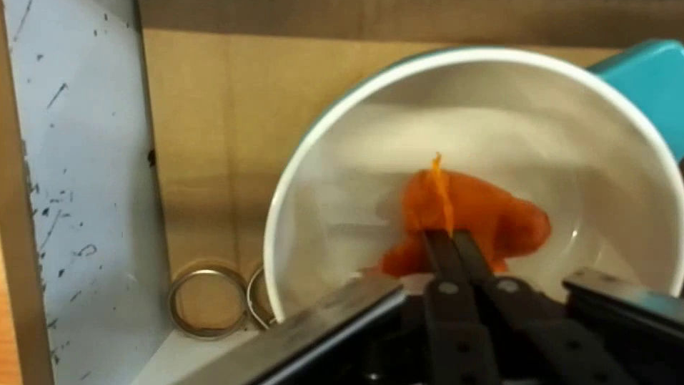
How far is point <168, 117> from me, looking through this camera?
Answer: The depth is 21.6 cm.
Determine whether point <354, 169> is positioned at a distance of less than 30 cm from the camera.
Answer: Yes.
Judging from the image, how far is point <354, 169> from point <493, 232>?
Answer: That's roughly 5.3 cm.
